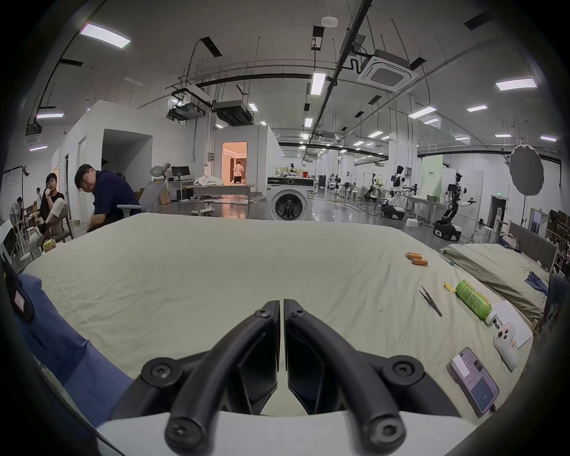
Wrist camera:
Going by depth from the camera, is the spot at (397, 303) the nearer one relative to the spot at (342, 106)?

yes

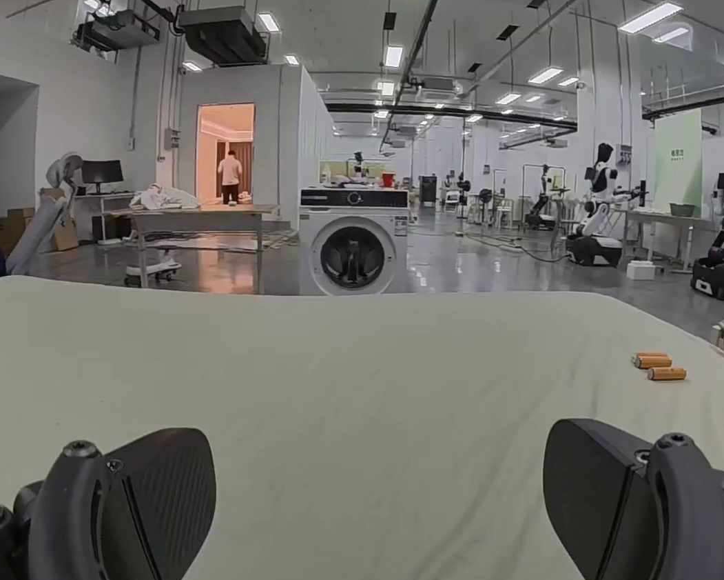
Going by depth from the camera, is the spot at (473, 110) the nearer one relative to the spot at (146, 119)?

no

